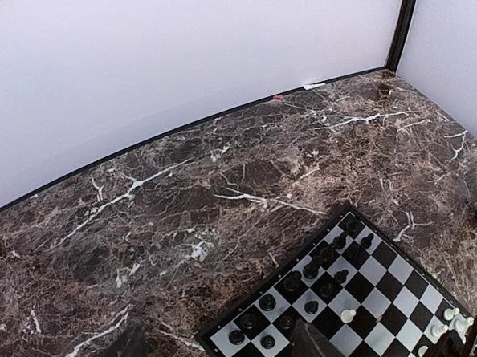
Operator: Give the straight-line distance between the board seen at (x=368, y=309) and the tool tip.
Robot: The Euclidean distance from the gripper fingertips to the board seen at (x=368, y=309) is 27.7 centimetres.
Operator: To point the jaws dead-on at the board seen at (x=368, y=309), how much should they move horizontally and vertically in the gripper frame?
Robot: To line the gripper up with the board seen at (x=368, y=309) in its own frame, it should move 18.6 centimetres to the right and 15.4 centimetres down.
